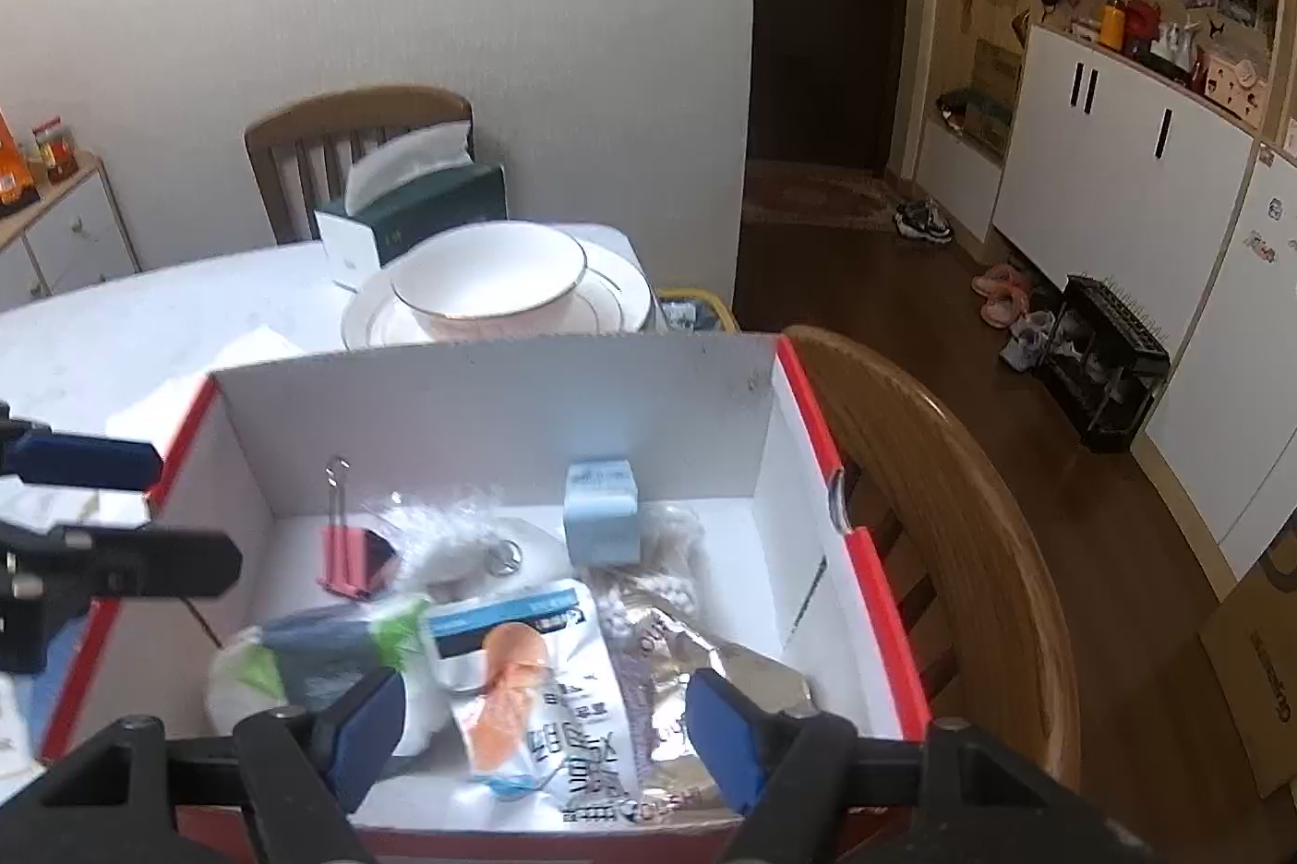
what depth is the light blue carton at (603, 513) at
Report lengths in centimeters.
Roughly 27.3 cm.
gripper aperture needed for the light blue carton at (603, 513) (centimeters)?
I'd estimate 3.1 cm.
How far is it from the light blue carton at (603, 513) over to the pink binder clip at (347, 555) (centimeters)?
roughly 12.5 cm
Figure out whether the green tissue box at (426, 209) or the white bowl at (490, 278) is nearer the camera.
the white bowl
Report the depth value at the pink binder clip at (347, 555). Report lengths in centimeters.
Approximately 31.4 cm.
